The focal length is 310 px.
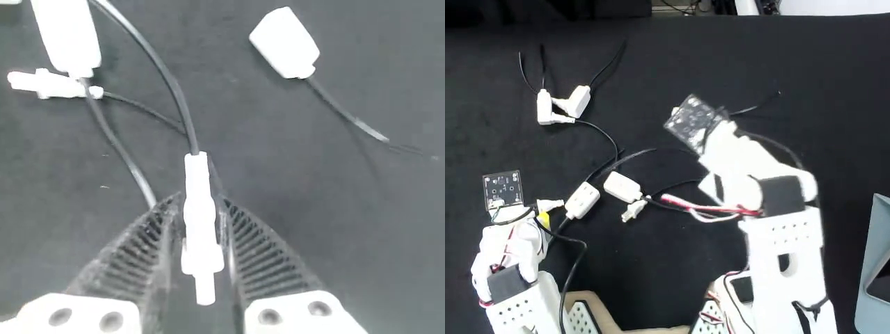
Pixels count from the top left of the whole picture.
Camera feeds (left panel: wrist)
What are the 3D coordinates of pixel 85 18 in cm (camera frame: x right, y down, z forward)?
(-8.5, -9.1, 20.2)

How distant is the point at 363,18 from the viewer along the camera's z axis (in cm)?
29.4

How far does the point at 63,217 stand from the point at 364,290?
27.4 centimetres

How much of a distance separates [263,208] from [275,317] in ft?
0.644

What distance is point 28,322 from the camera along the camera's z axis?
2.74 inches

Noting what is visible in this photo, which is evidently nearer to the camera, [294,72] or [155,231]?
[155,231]

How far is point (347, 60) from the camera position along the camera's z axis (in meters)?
0.290

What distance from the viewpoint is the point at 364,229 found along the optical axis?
301 millimetres

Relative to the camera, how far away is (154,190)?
0.242m

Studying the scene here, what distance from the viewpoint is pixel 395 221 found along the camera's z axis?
0.311 meters

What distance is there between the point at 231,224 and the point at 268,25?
7.28 inches

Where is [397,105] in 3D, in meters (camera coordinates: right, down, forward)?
(0.174, -0.055, 0.309)

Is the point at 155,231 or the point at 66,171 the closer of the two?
the point at 155,231

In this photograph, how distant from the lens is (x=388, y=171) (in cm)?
30.8

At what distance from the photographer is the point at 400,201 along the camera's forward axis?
0.313 m

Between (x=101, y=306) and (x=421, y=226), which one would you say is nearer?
(x=101, y=306)

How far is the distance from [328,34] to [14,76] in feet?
0.824

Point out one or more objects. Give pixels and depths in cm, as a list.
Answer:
- loose plug (48,83): 20.7 cm
- white socket (284,43): 24.9 cm
- white plug (200,208): 12.1 cm
